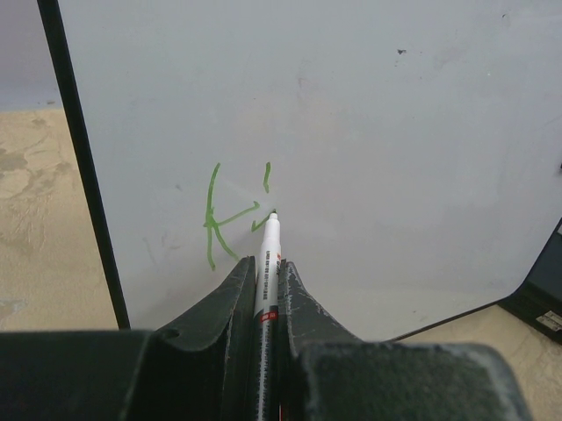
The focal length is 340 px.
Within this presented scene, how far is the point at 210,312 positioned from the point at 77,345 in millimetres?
51

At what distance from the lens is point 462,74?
16.9 cm

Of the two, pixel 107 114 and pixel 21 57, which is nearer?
pixel 107 114

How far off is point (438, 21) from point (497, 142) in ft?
0.336

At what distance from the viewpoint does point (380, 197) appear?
193mm

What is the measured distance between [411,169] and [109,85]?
15.2cm

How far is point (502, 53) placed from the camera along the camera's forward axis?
174 millimetres

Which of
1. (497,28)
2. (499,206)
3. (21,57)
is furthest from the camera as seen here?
(21,57)

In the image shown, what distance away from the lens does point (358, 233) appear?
0.674 feet

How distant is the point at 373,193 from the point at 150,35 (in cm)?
13.0

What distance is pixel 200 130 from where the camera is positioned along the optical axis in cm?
12.7

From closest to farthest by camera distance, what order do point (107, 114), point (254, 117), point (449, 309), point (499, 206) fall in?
point (107, 114) → point (254, 117) → point (499, 206) → point (449, 309)

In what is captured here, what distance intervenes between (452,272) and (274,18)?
0.867 feet

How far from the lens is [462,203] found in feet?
0.776

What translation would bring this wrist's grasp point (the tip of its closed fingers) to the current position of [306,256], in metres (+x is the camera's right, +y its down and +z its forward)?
(0.020, 0.000, 0.049)

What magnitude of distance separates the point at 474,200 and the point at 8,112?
495mm

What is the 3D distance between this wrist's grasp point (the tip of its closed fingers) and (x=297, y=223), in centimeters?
3.6

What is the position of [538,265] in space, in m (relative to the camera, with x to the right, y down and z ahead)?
(0.368, 0.076, 0.494)

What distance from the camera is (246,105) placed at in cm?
12.9

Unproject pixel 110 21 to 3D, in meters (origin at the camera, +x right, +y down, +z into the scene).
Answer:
(-0.051, -0.056, 0.098)

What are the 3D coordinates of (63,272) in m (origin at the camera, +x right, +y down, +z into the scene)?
(-0.196, 0.052, 0.297)

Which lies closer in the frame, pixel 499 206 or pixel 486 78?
pixel 486 78

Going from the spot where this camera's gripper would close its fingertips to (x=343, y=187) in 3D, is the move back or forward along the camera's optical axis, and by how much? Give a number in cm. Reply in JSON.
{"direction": "forward", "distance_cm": 2.7}

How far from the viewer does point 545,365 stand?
0.449 metres

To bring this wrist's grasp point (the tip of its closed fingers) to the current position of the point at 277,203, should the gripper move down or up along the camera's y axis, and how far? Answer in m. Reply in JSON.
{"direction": "up", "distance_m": 0.029}

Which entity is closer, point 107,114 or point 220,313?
point 220,313

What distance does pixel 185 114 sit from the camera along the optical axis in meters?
0.122
